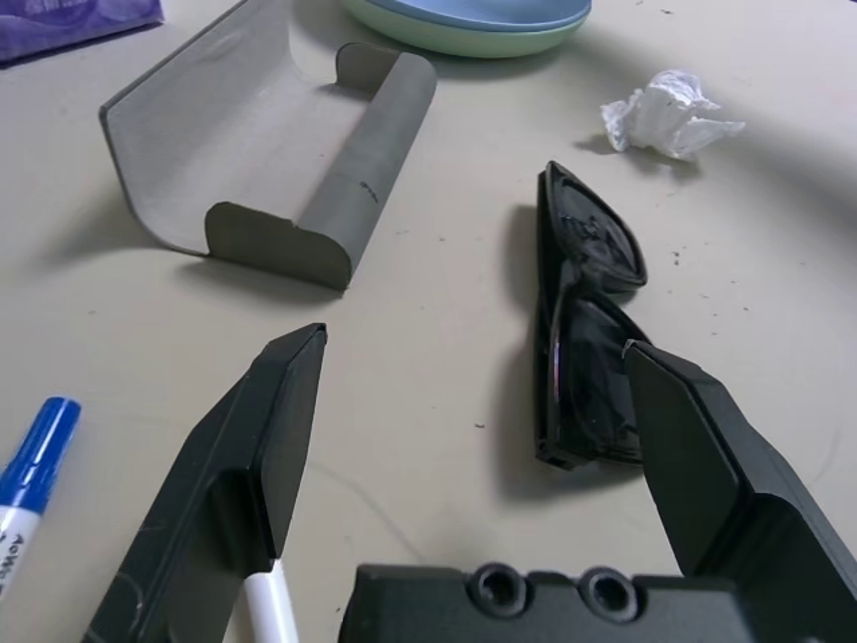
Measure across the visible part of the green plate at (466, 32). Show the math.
Physical span ≈ 13.2 cm
Edges: (367, 25), (564, 39)
Span in the image = √((564 − 367)² + (39 − 25)²) = 197 px
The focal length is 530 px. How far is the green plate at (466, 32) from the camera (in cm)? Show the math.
Depth = focal length × physical span ÷ span in the image = 530 × 13.2 ÷ 197 = 35.5 cm
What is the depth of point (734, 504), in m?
0.078
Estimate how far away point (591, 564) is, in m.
0.156
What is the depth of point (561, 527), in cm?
16.2
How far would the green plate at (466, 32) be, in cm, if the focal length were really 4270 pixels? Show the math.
Depth = focal length × physical span ÷ span in the image = 4270 × 13.2 ÷ 197 = 286.1 cm
